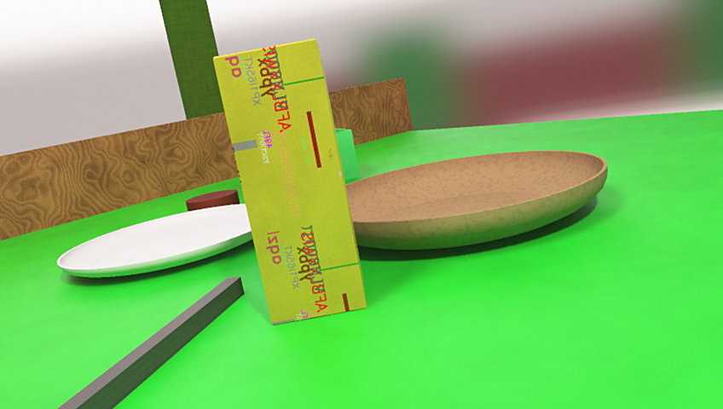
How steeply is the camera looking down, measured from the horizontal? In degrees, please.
~11°
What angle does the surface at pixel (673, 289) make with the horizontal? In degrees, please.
~0°
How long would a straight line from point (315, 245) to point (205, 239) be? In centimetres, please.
~28.3 cm
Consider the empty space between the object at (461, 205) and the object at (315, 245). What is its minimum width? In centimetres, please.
~1.7 cm
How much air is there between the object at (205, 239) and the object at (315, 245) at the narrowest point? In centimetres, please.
~11.6 cm
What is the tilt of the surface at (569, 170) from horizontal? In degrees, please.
~48°
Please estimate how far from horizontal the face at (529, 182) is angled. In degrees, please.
~24°
